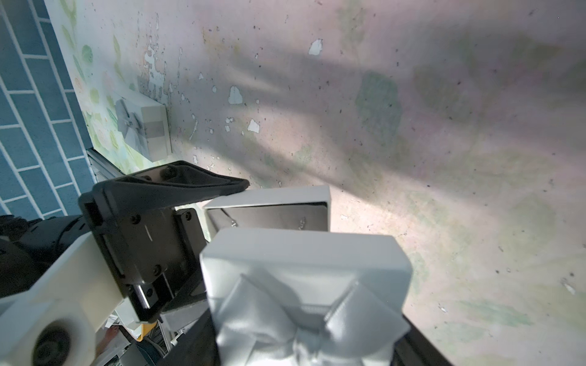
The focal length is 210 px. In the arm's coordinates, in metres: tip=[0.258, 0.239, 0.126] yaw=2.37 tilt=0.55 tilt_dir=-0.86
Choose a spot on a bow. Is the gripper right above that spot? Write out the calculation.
Bow: pixel (361, 331)
Where the gripper would land: (364, 202)
Gap right in the picture ≈ 0.029 m
Gap up in the picture ≈ 0.020 m, after correcting for the viewing angle (in raw pixels, the point is below the landing spot)
Picture right, in the arm's axes = (cos(yaw), sin(yaw)) = (cos(2.37), sin(2.37)) = (-0.717, 0.697)
Picture up, in the arm's axes = (-sin(yaw), cos(yaw)) = (-0.697, -0.717)
Move = gap right × picture right + gap up × picture up = 0.029 × (-0.717, 0.697) + 0.020 × (-0.697, -0.717) = (-0.035, 0.006) m
New position = tip + move = (0.258, 0.239) + (-0.035, 0.006) = (0.223, 0.245) m
Length of the move = √((-0.035)² + 0.006²) = 0.036 m
Lined up (within 0.02 m)? 0.036 ≥ 0.02, so no
